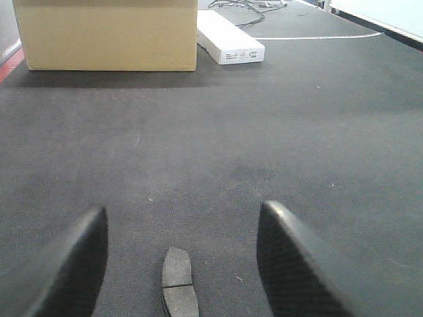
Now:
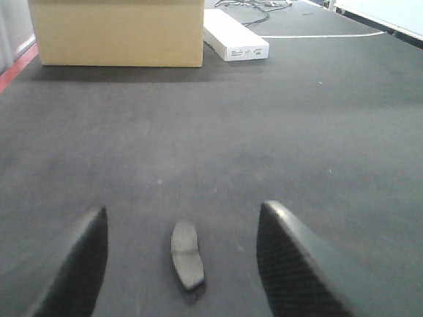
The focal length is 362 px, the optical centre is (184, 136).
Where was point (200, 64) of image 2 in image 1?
[194, 68]
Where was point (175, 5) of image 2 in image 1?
[167, 7]
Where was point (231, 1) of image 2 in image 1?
[225, 1]
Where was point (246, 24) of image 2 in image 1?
[240, 25]
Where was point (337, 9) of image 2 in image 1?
[332, 9]
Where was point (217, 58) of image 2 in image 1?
[211, 62]
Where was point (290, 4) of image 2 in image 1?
[284, 4]
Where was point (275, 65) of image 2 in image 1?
[271, 69]
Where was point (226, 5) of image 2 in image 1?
[220, 6]
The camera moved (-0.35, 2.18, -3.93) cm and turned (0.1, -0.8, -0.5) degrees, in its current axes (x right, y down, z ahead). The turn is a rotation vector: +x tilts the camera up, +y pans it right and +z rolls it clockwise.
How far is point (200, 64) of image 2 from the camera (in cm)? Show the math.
Match in image 1: (194, 68)
Lens distortion: small
Without the rotation = (194, 68) rotated by (-0.1, 0.8, 0.5) degrees = (200, 69)
Parallax in y = 69 − 64 = 5 px, too small to triangulate
Estimated depth ≈ 103.9 cm
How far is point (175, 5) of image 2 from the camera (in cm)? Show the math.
Match in image 1: (167, 7)
Lens distortion: small
Without the rotation = (167, 7) rotated by (-0.1, 0.8, 0.5) degrees = (173, 8)
Parallax in y = 8 − 5 = 3 px, too small to triangulate
Estimated depth ≈ 95.1 cm
